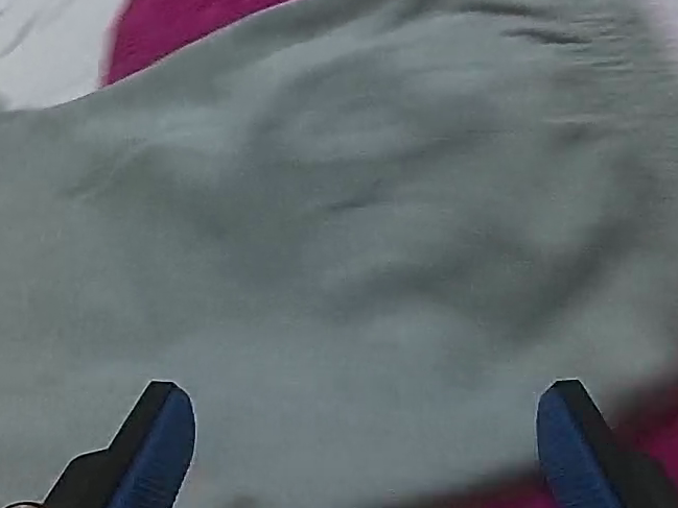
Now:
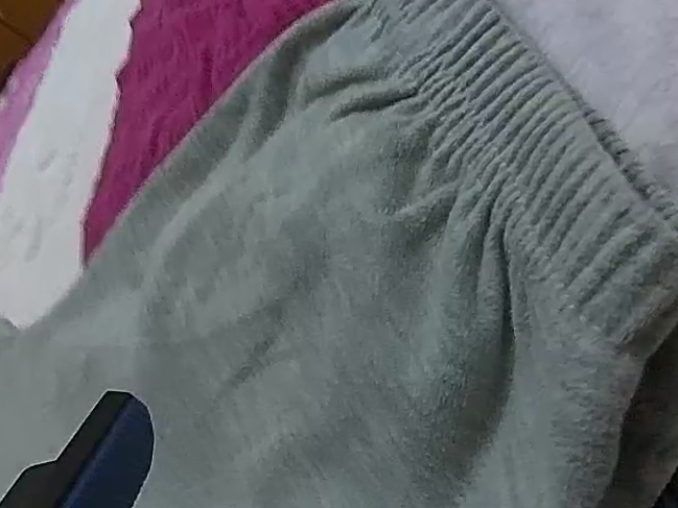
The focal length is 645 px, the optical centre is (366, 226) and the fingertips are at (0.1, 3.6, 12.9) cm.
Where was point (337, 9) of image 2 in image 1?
out of view
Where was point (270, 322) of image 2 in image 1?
[396, 169]
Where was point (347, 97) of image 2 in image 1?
[515, 23]
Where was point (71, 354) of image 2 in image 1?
[117, 143]
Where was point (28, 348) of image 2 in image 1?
[43, 127]
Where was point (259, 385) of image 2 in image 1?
[363, 216]
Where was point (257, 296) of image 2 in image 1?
[388, 145]
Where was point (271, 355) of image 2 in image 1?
[386, 195]
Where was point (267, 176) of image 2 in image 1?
[421, 56]
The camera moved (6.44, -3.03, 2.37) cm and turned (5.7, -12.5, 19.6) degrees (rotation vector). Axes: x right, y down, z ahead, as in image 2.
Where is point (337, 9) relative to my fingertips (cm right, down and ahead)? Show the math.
Match in image 1: out of view, so can't triangulate
Estimated depth ≈ 15.4 cm
Right of the camera ≈ -0.7 cm
Down from the camera ≈ -5.4 cm
Offset = (right, down, depth) − fingertips = (-0.7, -5.4, 15.4) − (0.1, 3.6, 12.9) = (-0.8, -9.0, 2.5) cm
Between the fingers? no
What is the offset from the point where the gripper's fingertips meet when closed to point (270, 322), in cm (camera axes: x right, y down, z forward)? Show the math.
Match in image 1: (396, 169)
Lens distortion: small
Without the rotation = (396, 169) rotated by (-5.7, 12.5, -19.6) degrees = (527, 200)
Disparity in x = 527 − 270 = 257 px
Pixels from centre = 527 − 366 = 161 px
Depth = (focal length × move right − pixels from centre × move ahead) ÷ disparity = (645 × 6.44 − 161 × 2.37) ÷ 257 = (4153.8 − 381.57) ÷ 257 = 3772.23 ÷ 257 = 14.7 cm
Right of the camera = (x − centre x) × depth ÷ focal length = (270 − 366) × 14.7 ÷ 645 = -2.2 cm
Down from the camera = (y − centre y) × depth ÷ focal length = (322 − 226) × 14.7 ÷ 645 = 2.2 cm
Offset = (right, down, depth) − fingertips = (-2.2, 2.2, 14.7) − (0.1, 3.6, 12.9) = (-2.3, -1.4, 1.8) cm
Between the fingers? no
